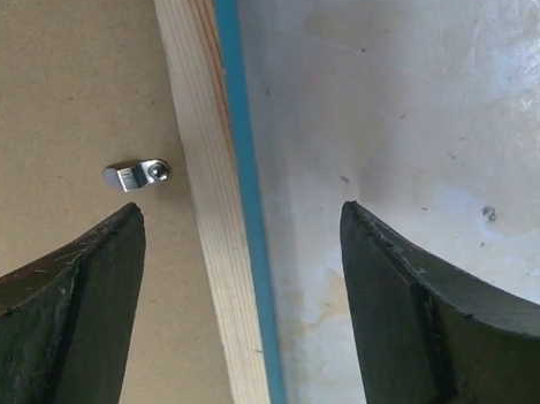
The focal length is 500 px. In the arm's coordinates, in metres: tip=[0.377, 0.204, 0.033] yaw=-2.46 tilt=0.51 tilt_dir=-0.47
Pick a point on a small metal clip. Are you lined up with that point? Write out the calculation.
Small metal clip: at (131, 176)
Where the gripper would land: (247, 201)
Gap right in the image ≈ -0.036 m
Gap up in the image ≈ 0.006 m
Image right, in the arm's axes = (cos(yaw), sin(yaw)) = (cos(-2.46), sin(-2.46)) = (-0.777, -0.630)
Image up, in the arm's axes = (-sin(yaw), cos(yaw)) = (0.630, -0.777)
Move = gap right × image right + gap up × image up = -0.036 × (-0.777, -0.630) + 0.006 × (0.630, -0.777) = (0.032, 0.018) m
New position = tip + move = (0.377, 0.204) + (0.032, 0.018) = (0.409, 0.222) m
Distance to move = √(0.032² + 0.018²) = 0.037 m
Lined up (within 0.02 m)? 0.037 ≥ 0.02, so no
